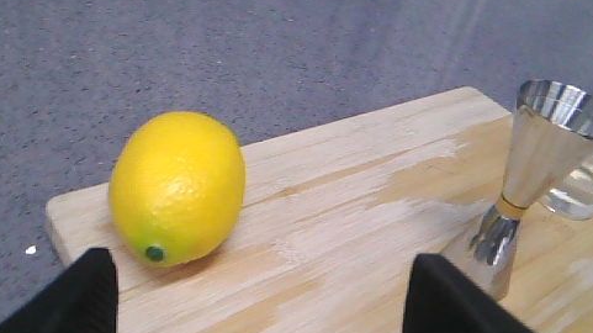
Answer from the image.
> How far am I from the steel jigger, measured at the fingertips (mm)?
235 millimeters
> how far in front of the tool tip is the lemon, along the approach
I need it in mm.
152 millimeters
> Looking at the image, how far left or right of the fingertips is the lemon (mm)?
left by 39 millimeters
